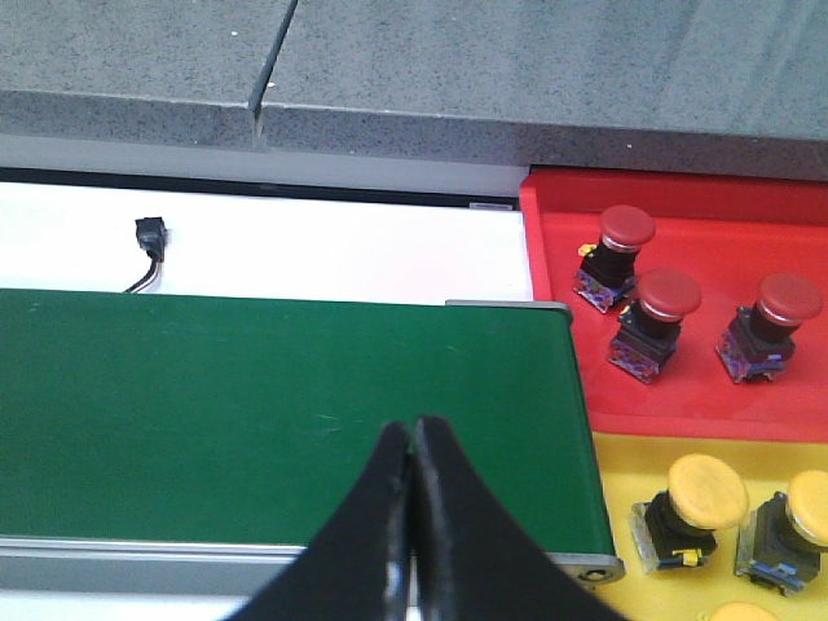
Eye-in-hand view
Gripper-view vertical move to the yellow button at pixel column 708, row 494: Down.
L/R of the yellow tray at pixel column 634, row 462 w.r.t. gripper: Right.
lateral correction for the yellow button at pixel column 708, row 494: Right.
